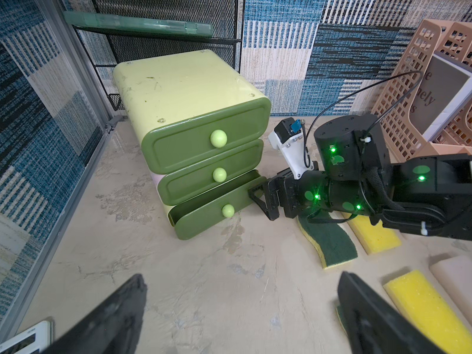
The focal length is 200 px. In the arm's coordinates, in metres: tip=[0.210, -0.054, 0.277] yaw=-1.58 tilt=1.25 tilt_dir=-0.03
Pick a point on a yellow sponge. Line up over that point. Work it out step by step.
Yellow sponge: at (418, 301)
Spot straight below the gripper: (232, 348)
Error right in the picture ≈ 0.299 m
Error up in the picture ≈ 0.055 m
Picture right, in the arm's axes = (cos(yaw), sin(yaw)) = (cos(-1.58), sin(-1.58)) = (-0.009, -1.000)
Picture up, in the arm's axes = (-sin(yaw), cos(yaw)) = (1.000, -0.009)
Move = error right × picture right + error up × picture up = 0.299 × (-0.009, -1.000) + 0.055 × (1.000, -0.009) = (0.052, -0.299) m
New position = tip + move = (0.210, -0.054) + (0.052, -0.299) = (0.262, -0.353) m
Length of the move = √(0.052² + (-0.299)²) = 0.303 m
Lined up before moving (within 0.02 m)? 0.303 ≥ 0.02, so no
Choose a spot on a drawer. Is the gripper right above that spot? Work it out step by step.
Drawer: at (182, 185)
Spot straight below the gripper: (232, 348)
Error right in the picture ≈ -0.090 m
Error up in the picture ≈ 0.175 m
Picture right, in the arm's axes = (cos(yaw), sin(yaw)) = (cos(-1.58), sin(-1.58)) = (-0.009, -1.000)
Picture up, in the arm's axes = (-sin(yaw), cos(yaw)) = (1.000, -0.009)
Move = error right × picture right + error up × picture up = -0.090 × (-0.009, -1.000) + 0.175 × (1.000, -0.009) = (0.176, 0.088) m
New position = tip + move = (0.210, -0.054) + (0.176, 0.088) = (0.386, 0.034) m
Length of the move = √(0.176² + 0.088²) = 0.197 m
Lined up (within 0.02 m)? 0.197 ≥ 0.02, so no
